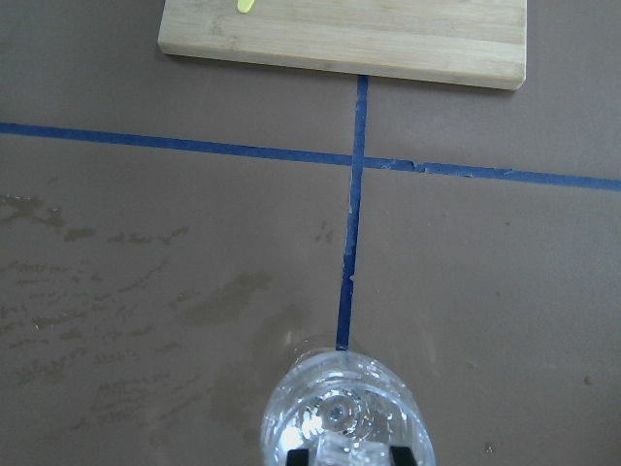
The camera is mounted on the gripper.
the surface at (190,353) to the surface at (386,201) straight line (millimeters):
207
depth to the surface at (190,346) (millimeters):
365
the surface at (341,142) depth (millimeters):
400
